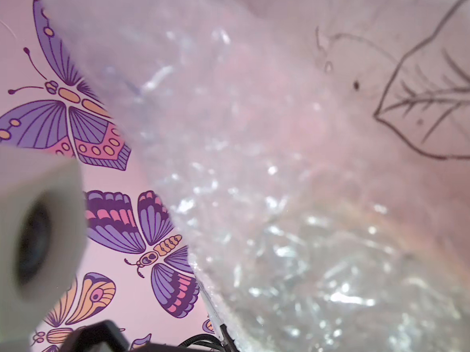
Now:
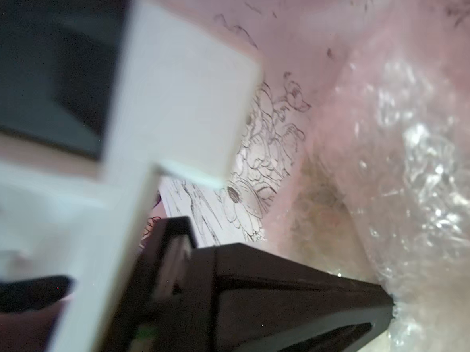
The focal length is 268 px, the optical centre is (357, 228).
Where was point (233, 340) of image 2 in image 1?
moved
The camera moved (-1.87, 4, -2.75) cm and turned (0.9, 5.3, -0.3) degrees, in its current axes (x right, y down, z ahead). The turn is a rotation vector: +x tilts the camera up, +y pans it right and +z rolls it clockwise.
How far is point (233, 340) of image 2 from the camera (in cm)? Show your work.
Match in image 1: it moved, so can't triangulate
Estimated depth ≈ 8.0 cm
